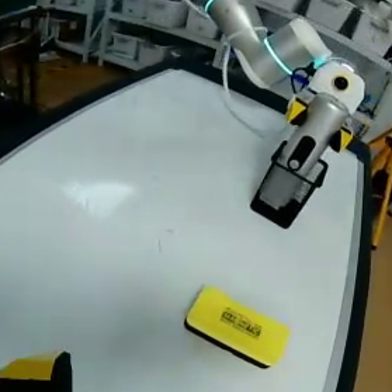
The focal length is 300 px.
How long would the yellow eraser @ column 238, row 326 be if I held it up to a ruler?
(A) 111 millimeters (B) 65 millimeters (C) 38 millimeters (D) 191 millimeters
=> (A) 111 millimeters
